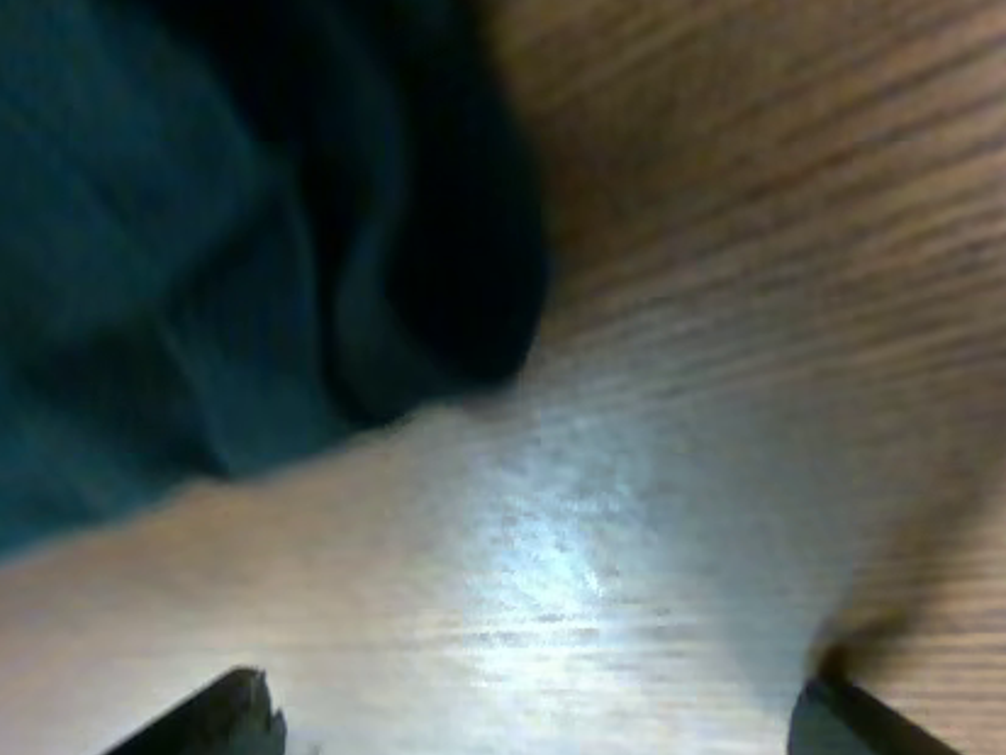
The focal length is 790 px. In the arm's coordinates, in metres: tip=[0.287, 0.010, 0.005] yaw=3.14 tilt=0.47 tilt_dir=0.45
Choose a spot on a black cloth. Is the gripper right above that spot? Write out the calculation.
Black cloth: pixel (154, 239)
Spot straight below the gripper: (581, 617)
Error right in the image ≈ -0.056 m
Error up in the image ≈ 0.046 m
Image right, in the arm's axes = (cos(yaw), sin(yaw)) = (cos(3.14), sin(3.14)) = (-1.000, 0.002)
Image up, in the arm's axes = (-sin(yaw), cos(yaw)) = (-0.002, -1.000)
Move = error right · image right + error up · image up = -0.056 · (-1.000, 0.002) + 0.046 · (-0.002, -1.000) = (0.056, -0.046) m
Target = tip + move = (0.287, 0.010) + (0.056, -0.046) = (0.343, -0.036) m
Length of the move = √(0.056² + (-0.046)²) = 0.072 m
Lined up (within 0.02 m)? 0.072 ≥ 0.02, so no
